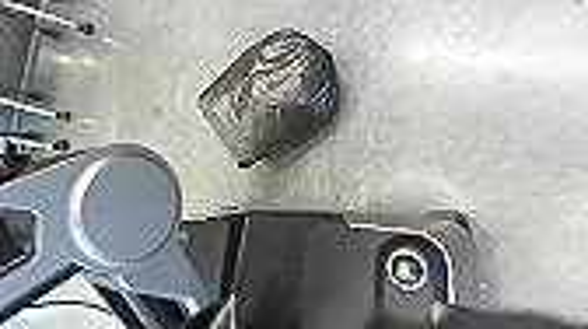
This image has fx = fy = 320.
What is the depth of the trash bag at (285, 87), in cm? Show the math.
Real size: about 32.7 cm
Edges: (217, 134), (330, 58)
Size in pixels = sqrt((330 - 217)^2 + (134 - 58)^2) = 136 px
Distance = focal length * real size / size in pixels = 320 * 32.7 / 136 = 76.9 cm
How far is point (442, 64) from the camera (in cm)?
71.5
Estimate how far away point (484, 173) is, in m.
0.640
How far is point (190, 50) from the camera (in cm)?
123.8
